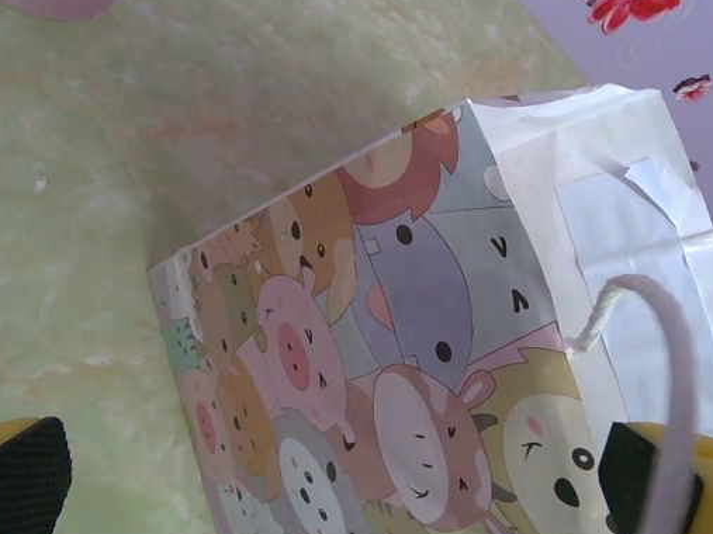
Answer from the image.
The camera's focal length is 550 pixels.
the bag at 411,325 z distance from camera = 6.8 inches.
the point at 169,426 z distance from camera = 13.4 inches.
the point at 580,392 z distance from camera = 5.6 inches.
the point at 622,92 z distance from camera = 7.6 inches.
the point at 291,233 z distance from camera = 8.2 inches.
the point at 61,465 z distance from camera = 3.6 inches.
